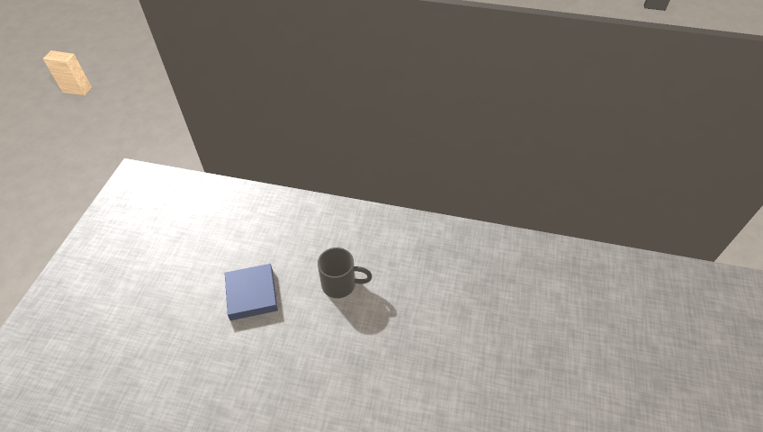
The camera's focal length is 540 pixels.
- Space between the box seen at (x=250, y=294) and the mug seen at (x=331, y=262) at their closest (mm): 94
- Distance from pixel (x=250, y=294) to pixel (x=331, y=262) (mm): 175
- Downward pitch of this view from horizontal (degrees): 52
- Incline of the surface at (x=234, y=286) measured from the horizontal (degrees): 0
